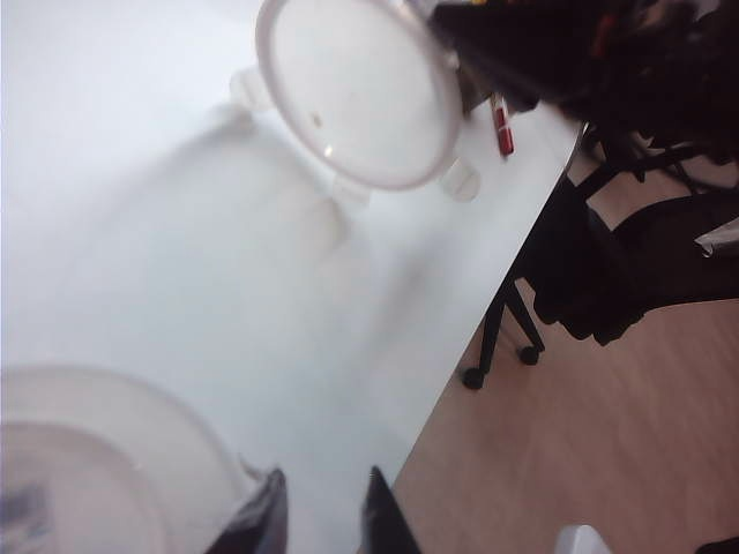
Is the lid seen at x=360, y=81 less than 20 inches from the gripper's fingertips?
Options: Yes | No
=> Yes
